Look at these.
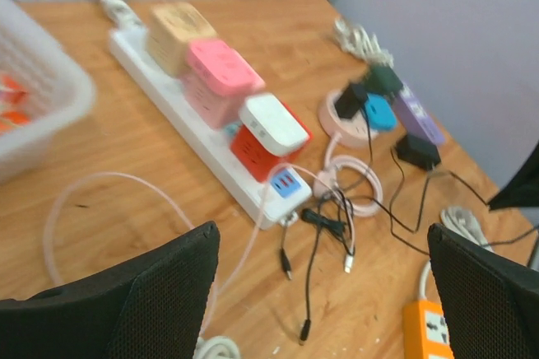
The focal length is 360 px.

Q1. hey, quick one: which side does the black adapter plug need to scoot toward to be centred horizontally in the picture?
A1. left

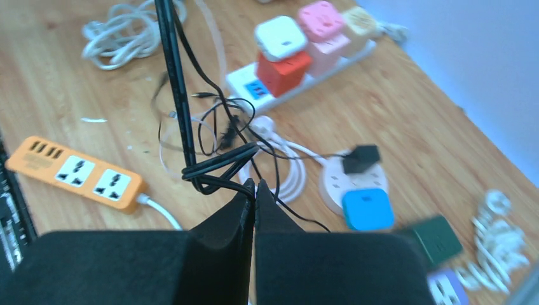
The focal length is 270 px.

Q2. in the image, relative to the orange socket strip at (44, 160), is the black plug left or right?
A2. right

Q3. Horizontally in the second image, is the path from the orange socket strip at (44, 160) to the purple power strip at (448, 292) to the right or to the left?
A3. right

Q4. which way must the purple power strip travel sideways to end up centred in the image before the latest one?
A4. left

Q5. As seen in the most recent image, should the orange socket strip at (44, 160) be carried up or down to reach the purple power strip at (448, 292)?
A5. down

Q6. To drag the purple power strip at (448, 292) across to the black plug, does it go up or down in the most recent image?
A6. up

